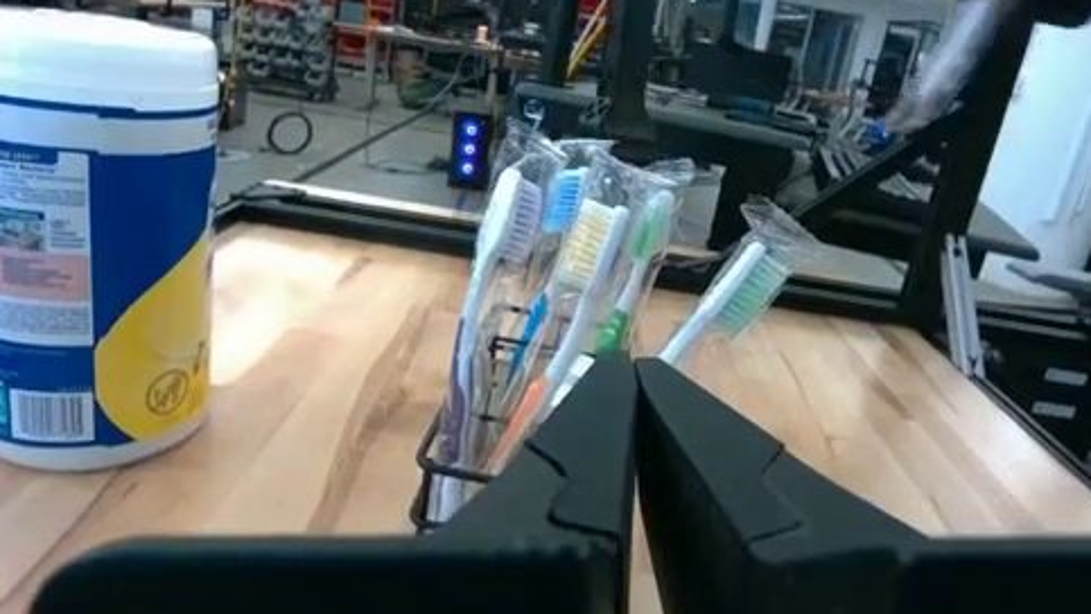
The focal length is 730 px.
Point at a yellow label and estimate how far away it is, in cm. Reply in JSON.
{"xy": [150, 353], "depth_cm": 35.8}
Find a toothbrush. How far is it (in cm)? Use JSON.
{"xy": [653, 229], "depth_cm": 25.8}
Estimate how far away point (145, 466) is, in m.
0.371
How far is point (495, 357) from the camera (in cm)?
26.8
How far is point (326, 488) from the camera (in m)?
0.381
